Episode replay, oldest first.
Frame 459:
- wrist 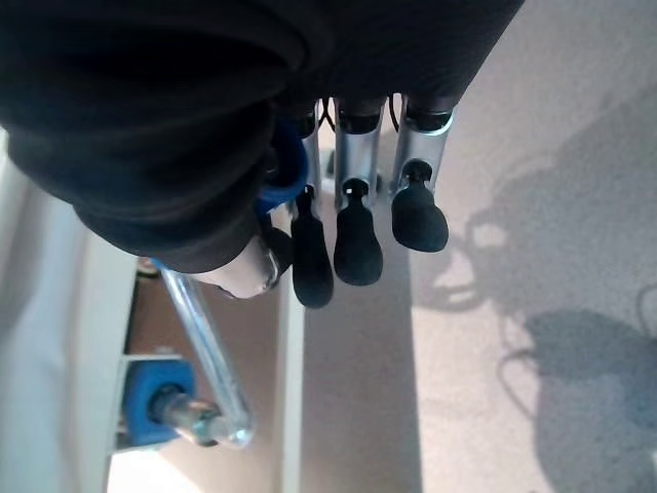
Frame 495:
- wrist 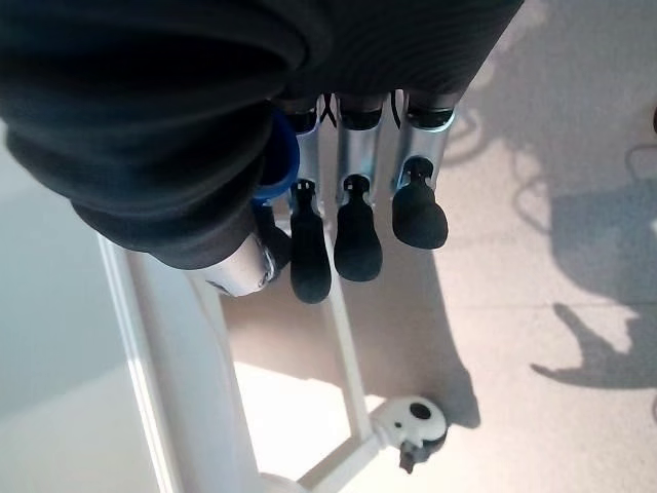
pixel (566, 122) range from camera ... 435 mm.
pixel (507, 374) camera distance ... 559 mm.
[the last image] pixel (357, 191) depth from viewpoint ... 136 mm.
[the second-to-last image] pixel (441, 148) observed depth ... 125 mm.
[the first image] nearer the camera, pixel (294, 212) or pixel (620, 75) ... Pixel (294, 212).
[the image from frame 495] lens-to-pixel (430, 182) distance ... 128 mm.
